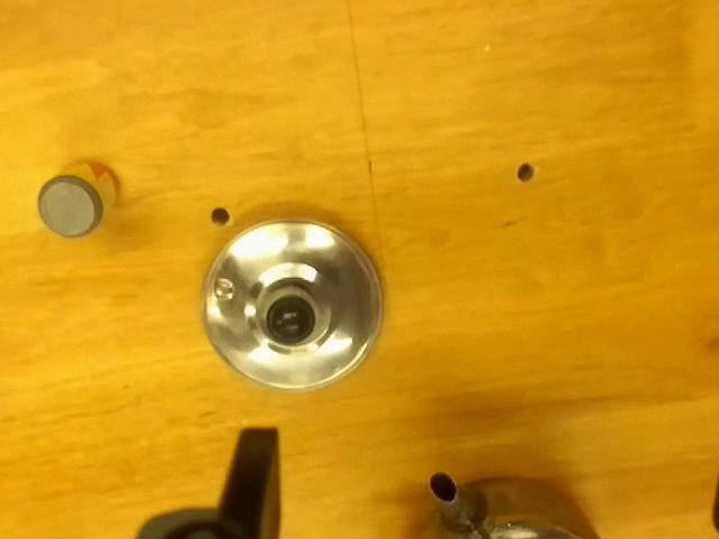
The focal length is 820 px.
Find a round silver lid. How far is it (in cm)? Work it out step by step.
Location: (292, 282)
Edge pixels: (203, 305), (381, 305)
Size in pixels = 381 - 203 = 178 px
Real size ≈ 9.3 cm
Depth = focal length * real size / size in pixels = 820 * 9.3 / 178 = 42.8 cm
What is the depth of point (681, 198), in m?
0.43
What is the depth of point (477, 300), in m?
0.45
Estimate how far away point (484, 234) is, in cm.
43.4
